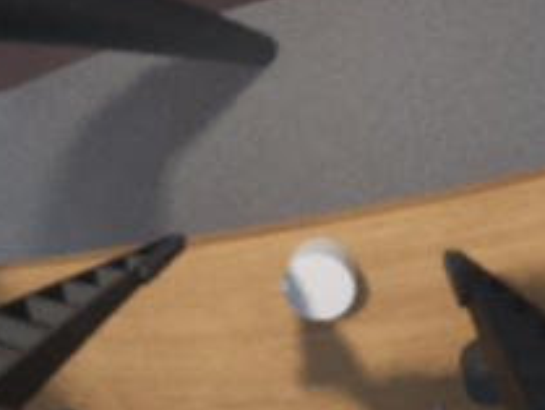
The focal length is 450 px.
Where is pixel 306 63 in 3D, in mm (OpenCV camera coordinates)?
(82, -359, 1111)

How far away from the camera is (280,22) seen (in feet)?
3.603

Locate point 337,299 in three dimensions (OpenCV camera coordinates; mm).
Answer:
(32, 48, 223)

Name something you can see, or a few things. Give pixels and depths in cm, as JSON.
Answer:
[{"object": "cylinder", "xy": [478, 374], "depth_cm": 21.2}, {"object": "cap", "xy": [319, 278], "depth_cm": 22.2}]

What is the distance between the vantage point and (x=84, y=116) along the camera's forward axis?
4.300 feet

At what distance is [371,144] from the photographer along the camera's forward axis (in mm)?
1126

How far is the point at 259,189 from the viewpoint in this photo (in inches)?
48.44

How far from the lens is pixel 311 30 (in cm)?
108.5

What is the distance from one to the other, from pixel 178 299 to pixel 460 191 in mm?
180

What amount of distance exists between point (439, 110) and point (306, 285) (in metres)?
0.969

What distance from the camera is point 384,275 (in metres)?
0.240

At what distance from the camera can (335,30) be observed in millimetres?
1071

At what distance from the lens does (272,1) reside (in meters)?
1.088
